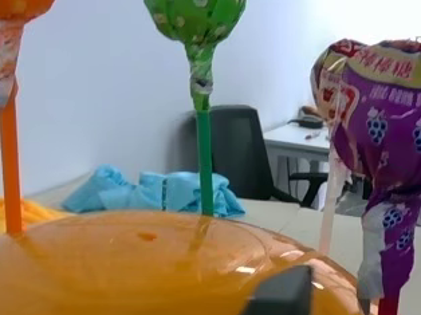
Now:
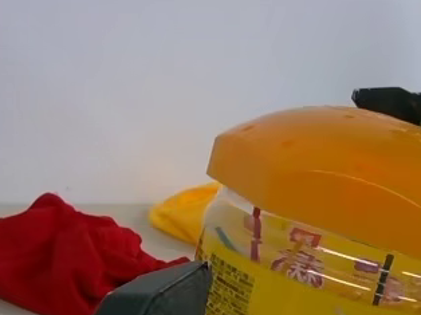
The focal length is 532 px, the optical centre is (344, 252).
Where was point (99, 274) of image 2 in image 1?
out of view
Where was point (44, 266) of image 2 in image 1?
out of view
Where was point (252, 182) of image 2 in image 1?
out of view
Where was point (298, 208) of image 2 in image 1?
out of view
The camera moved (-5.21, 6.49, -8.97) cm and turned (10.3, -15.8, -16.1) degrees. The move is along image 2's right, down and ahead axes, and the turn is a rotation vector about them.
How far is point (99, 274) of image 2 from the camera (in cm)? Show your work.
In image 1: out of view, so can't triangulate
Depth ≈ 43.9 cm
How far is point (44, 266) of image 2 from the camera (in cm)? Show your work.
In image 1: out of view, so can't triangulate
Depth ≈ 43.8 cm
